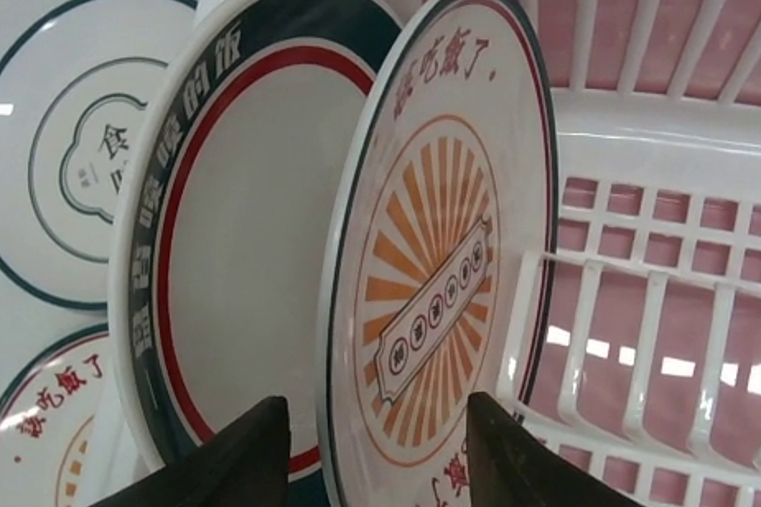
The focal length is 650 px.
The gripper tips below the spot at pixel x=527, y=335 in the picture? Yes.
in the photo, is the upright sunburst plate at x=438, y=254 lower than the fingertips No.
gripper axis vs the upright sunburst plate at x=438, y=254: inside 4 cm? Yes
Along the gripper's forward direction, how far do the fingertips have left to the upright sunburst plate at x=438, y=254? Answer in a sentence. To be level with the upright sunburst plate at x=438, y=254, the gripper must still advance 6.8 cm.
